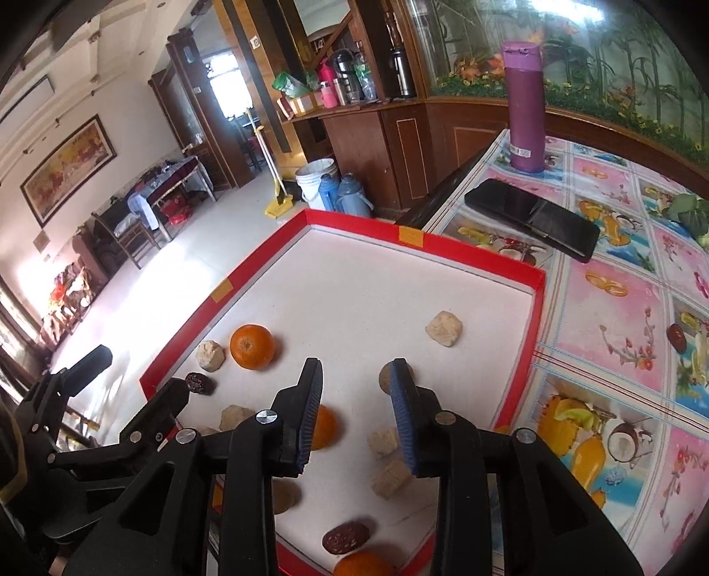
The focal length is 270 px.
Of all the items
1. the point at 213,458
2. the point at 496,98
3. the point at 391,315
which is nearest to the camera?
the point at 213,458

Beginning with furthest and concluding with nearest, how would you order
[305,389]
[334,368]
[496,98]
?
[496,98]
[334,368]
[305,389]

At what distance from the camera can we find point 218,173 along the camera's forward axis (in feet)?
10.436

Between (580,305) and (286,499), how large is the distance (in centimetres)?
27.1

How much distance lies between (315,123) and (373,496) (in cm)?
216.0

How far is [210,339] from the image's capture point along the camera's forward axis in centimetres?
23.8

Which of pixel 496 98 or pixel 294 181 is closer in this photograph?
pixel 496 98

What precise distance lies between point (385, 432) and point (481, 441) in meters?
0.085

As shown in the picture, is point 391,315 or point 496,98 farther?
point 496,98

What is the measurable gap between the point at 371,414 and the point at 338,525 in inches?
3.10

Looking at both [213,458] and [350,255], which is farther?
[350,255]

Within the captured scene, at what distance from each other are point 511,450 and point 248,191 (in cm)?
342.2

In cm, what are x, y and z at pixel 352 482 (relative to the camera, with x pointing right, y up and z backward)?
(0.0, -11.3, -13.8)

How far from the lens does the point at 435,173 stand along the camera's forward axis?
138.0 cm

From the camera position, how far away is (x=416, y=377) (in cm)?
17.5

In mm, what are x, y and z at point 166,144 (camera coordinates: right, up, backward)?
(-3207, 2616, -3334)

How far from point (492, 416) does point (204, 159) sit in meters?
4.174

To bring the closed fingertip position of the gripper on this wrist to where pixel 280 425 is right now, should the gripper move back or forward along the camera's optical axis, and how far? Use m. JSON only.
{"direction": "back", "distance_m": 0.054}

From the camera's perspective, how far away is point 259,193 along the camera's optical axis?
2743mm

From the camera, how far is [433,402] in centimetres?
8.6

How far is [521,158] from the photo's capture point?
0.333m

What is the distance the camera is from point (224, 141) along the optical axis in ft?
9.187

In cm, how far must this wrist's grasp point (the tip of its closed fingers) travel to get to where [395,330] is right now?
8.1

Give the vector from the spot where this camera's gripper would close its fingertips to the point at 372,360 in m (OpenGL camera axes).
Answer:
(0.013, -0.010, -0.061)

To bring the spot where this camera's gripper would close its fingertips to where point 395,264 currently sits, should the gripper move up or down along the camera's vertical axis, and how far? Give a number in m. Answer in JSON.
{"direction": "up", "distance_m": 0.066}

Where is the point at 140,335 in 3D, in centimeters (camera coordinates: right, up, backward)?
(-169.1, -31.3, -167.2)

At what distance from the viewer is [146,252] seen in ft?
9.278
